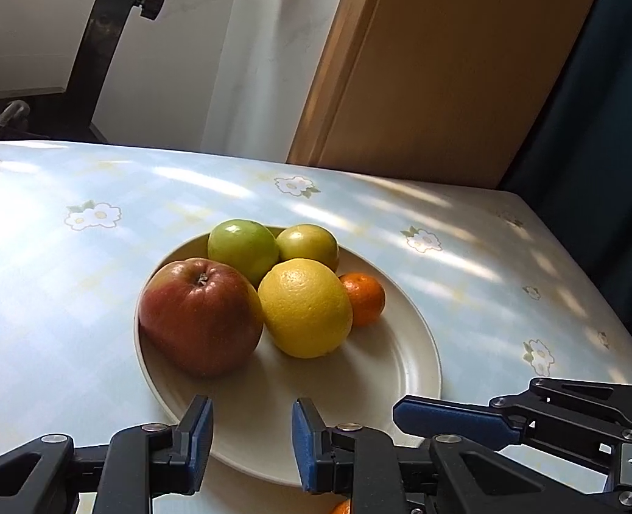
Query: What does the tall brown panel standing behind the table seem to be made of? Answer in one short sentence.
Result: It seems to be made of wood.
Query: Let me know the depth of the red apple at pixel (201,314). (in inches) Digits only.
Result: 8.5
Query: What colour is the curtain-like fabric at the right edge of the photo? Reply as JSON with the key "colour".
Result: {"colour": "dark blue"}
Query: Quick one: depth of the small tangerine at pixel (363,298) in inches? Digits only.
Result: 11.7
Query: is the large yellow citrus at pixel (305,307) behind the smaller yellow fruit at pixel (308,244) depth-wise
True or false?
Result: False.
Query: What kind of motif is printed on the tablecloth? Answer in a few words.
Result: White flowers with leaves
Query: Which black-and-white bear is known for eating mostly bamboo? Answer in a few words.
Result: The giant panda
Query: What's the depth to the green apple at pixel (243,247) in inches? Digits only.
Result: 10.9
